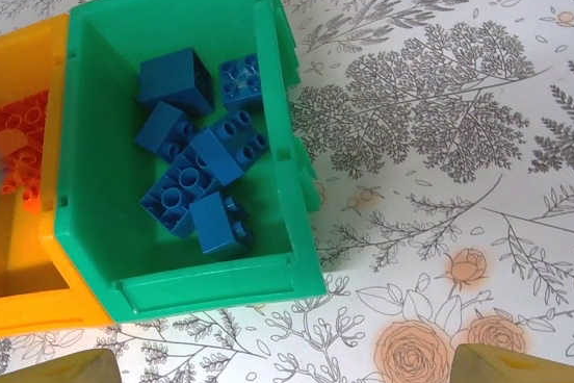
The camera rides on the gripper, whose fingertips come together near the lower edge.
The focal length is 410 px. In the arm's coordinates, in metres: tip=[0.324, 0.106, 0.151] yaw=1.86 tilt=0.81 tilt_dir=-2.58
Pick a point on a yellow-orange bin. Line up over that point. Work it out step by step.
Yellow-orange bin: at (12, 283)
Spot straight below the gripper: (354, 355)
Error right in the image: about -0.235 m
Error up in the image: about 0.051 m
Image right, in the arm's axes = (cos(yaw), sin(yaw)) = (cos(1.86), sin(1.86)) = (-0.285, 0.958)
Image up, in the arm's axes = (-sin(yaw), cos(yaw)) = (-0.958, -0.285)
Move = error right * image right + error up * image up = -0.235 * (-0.285, 0.958) + 0.051 * (-0.958, -0.285) = (0.018, -0.240) m
New position = tip + move = (0.324, 0.106) + (0.018, -0.240) = (0.342, -0.134) m
Distance to move = sqrt(0.018^2 + (-0.240)^2) = 0.241 m
Lined up already (within 0.02 m)? 0.241 >= 0.02, so no
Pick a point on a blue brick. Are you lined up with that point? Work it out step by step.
Blue brick: at (230, 146)
Spot straight below the gripper: (354, 355)
Error right in the image: about -0.053 m
Error up in the image: about 0.109 m
Image right, in the arm's axes = (cos(yaw), sin(yaw)) = (cos(1.86), sin(1.86)) = (-0.285, 0.958)
Image up, in the arm's axes = (-sin(yaw), cos(yaw)) = (-0.958, -0.285)
Move = error right * image right + error up * image up = -0.053 * (-0.285, 0.958) + 0.109 * (-0.958, -0.285) = (-0.089, -0.082) m
New position = tip + move = (0.324, 0.106) + (-0.089, -0.082) = (0.235, 0.024) m
Distance to move = sqrt((-0.089)^2 + (-0.082)^2) = 0.121 m
Lined up (within 0.02 m)? 0.121 >= 0.02, so no
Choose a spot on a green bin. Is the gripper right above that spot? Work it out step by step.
Green bin: at (220, 8)
Spot straight below the gripper: (354, 355)
Error right in the image: about -0.055 m
Error up in the image: about 0.193 m
Image right, in the arm's axes = (cos(yaw), sin(yaw)) = (cos(1.86), sin(1.86)) = (-0.285, 0.958)
Image up, in the arm's axes = (-sin(yaw), cos(yaw)) = (-0.958, -0.285)
Move = error right * image right + error up * image up = -0.055 * (-0.285, 0.958) + 0.193 * (-0.958, -0.285) = (-0.169, -0.108) m
New position = tip + move = (0.324, 0.106) + (-0.169, -0.108) = (0.155, -0.002) m
Distance to move = sqrt((-0.169)^2 + (-0.108)^2) = 0.201 m
Lined up (within 0.02 m)? 0.201 >= 0.02, so no
